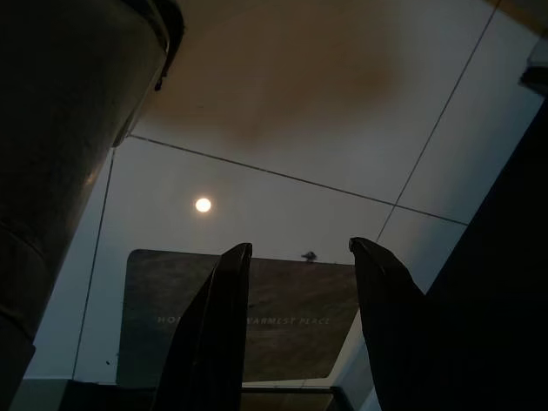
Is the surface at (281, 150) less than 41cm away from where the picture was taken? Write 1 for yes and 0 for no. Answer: 0
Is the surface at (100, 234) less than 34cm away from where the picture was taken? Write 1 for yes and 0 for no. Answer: 0
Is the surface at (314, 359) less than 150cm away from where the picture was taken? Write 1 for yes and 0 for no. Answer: 1
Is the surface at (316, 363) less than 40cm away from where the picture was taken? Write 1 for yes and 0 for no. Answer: 0
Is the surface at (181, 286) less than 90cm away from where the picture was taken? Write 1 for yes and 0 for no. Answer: 1
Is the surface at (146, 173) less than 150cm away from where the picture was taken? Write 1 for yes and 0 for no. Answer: 1
